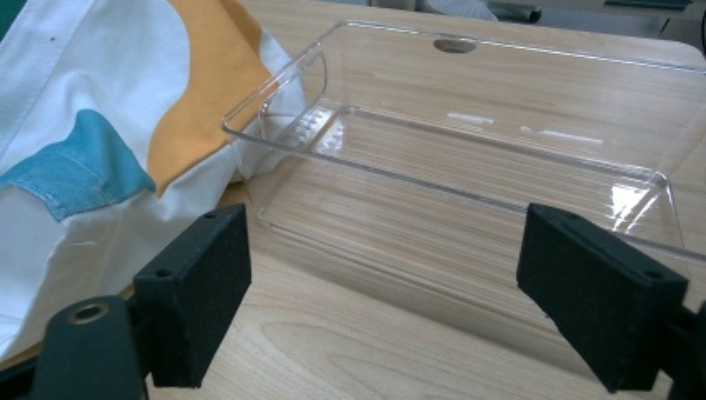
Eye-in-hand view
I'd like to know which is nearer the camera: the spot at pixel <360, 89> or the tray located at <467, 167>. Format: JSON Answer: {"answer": "tray located at <467, 167>"}
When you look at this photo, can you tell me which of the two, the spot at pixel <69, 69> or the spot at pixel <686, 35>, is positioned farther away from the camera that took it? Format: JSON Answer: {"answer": "spot at pixel <686, 35>"}
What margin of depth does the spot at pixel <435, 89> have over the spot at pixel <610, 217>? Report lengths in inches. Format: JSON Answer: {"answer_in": 4.7}
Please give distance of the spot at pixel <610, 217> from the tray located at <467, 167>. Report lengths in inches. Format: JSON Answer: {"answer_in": 3.8}
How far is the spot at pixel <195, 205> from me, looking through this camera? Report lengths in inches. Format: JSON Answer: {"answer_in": 8.5}
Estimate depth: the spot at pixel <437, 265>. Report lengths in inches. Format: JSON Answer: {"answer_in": 8.5}
